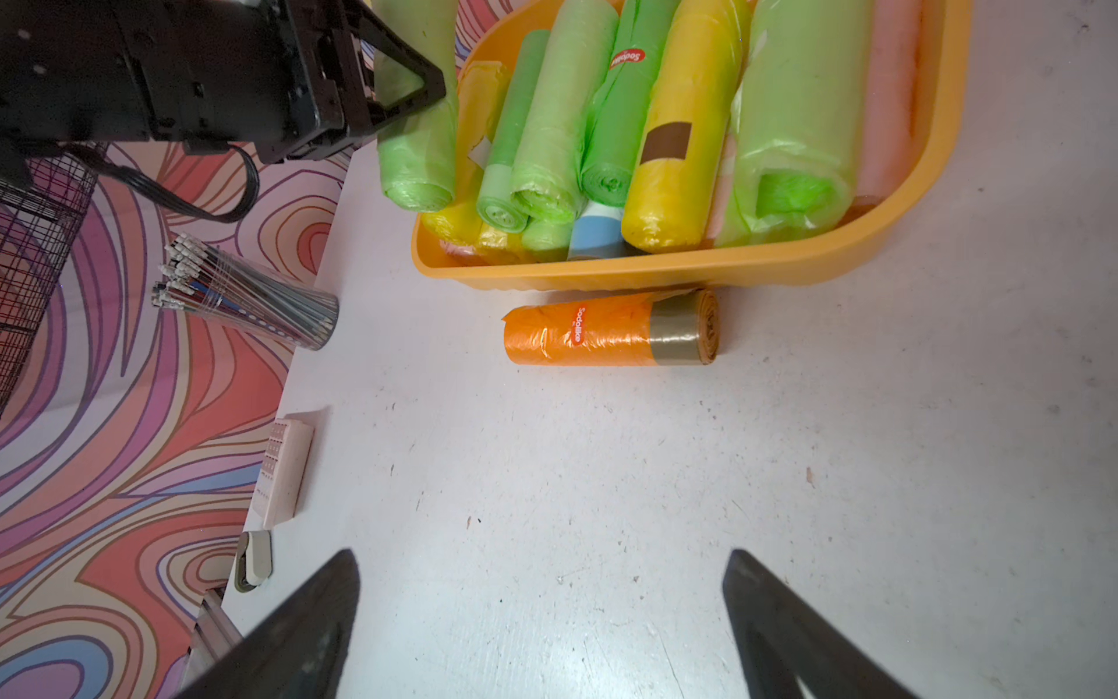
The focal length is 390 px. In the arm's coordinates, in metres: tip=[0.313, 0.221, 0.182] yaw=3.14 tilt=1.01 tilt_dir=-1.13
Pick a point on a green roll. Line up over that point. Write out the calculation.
Green roll: at (576, 59)
Spot straight below the gripper: (712, 550)
Offset right in the picture ~ -0.018 m
Offset up in the picture ~ 0.286 m
Picture right, in the arm's axes = (cos(yaw), sin(yaw)) = (cos(3.14), sin(3.14)) = (-1.000, 0.002)
Picture up, in the arm's axes = (-sin(yaw), cos(yaw)) = (-0.002, -1.000)
Move = offset right * picture right + offset up * picture up = -0.018 * (-1.000, 0.002) + 0.286 * (-0.002, -1.000) = (0.017, -0.286) m
Goal = tip + move = (0.313, 0.221) + (0.017, -0.286) = (0.330, -0.065) m
Length of the move = sqrt(0.017**2 + (-0.286)**2) = 0.287 m
Already lined up (within 0.02 m)? 0.287 >= 0.02, so no
